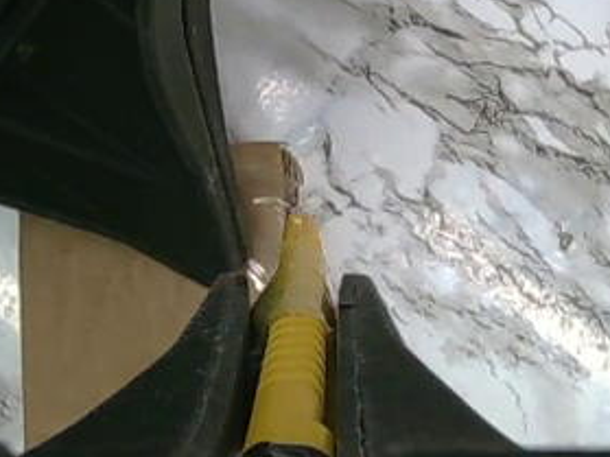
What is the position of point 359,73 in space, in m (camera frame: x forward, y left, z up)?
(0.302, -0.019, 0.055)

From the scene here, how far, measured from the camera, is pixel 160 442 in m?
0.083

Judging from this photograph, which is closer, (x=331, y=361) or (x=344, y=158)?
(x=331, y=361)

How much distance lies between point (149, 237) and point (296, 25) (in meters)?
0.121

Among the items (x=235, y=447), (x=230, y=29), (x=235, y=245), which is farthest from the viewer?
(x=230, y=29)

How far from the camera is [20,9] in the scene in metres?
0.156

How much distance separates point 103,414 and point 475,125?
0.234 m

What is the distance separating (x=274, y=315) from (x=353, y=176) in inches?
7.08

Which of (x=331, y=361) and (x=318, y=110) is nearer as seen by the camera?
(x=331, y=361)

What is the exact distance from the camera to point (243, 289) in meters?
0.140

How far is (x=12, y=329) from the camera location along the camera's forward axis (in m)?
0.303

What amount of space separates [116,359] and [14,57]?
0.088 metres

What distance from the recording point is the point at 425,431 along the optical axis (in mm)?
84

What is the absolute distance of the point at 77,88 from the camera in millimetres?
180

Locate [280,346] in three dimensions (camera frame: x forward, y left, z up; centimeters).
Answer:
(11.4, 0.3, -1.5)

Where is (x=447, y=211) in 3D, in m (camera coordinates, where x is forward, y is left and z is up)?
(0.305, -0.051, 0.006)

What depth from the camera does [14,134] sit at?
185 mm

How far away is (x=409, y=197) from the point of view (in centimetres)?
30.4

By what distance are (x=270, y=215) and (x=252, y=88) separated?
8.4cm

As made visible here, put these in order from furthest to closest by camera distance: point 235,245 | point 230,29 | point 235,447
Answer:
point 230,29
point 235,245
point 235,447

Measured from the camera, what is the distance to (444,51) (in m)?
0.302

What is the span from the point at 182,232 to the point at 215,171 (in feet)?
0.063

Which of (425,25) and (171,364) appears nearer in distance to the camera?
(171,364)
